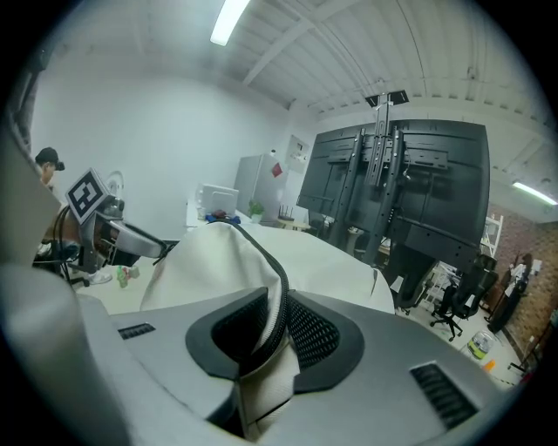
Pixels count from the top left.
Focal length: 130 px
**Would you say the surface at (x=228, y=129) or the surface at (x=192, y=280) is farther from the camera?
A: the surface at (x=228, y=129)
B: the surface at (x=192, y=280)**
A

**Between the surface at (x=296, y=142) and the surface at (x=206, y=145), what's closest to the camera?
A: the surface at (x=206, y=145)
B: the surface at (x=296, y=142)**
A

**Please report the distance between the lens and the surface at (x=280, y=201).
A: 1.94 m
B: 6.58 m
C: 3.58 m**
A

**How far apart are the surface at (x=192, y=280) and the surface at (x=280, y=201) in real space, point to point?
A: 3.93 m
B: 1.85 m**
B

